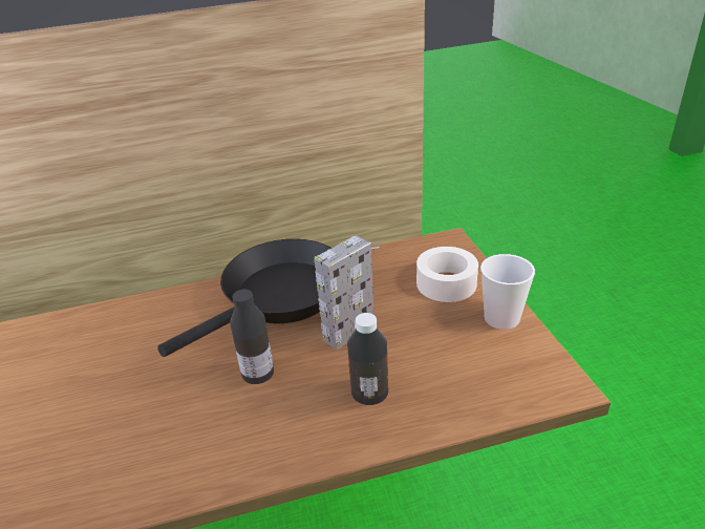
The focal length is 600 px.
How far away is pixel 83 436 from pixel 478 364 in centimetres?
62.5

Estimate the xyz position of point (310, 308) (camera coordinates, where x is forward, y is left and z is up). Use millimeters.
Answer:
(1062, 75, -77)

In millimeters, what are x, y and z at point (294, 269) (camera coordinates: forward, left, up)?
(1222, 119, -10)

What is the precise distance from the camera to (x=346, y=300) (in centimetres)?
98.9

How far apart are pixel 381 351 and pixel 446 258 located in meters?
0.362

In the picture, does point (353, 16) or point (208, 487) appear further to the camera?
point (353, 16)

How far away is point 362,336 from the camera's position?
0.862 metres

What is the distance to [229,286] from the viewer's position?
1147 millimetres

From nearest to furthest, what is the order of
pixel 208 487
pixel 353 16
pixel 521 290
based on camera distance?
pixel 208 487 < pixel 521 290 < pixel 353 16

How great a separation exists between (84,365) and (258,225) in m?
0.572

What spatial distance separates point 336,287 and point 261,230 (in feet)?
1.891

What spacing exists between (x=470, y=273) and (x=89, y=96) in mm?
834

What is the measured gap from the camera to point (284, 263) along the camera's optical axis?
1.239 meters

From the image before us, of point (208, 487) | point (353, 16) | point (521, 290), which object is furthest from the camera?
point (353, 16)

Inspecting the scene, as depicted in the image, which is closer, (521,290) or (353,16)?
(521,290)

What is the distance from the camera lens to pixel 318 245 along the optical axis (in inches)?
48.11

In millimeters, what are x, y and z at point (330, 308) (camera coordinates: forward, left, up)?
(976, 35, -71)

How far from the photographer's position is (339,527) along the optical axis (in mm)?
1735

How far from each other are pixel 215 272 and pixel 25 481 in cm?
74.2

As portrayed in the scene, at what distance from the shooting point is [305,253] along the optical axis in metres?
1.235

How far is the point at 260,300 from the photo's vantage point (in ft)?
3.749

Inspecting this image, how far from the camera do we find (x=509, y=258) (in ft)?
3.427
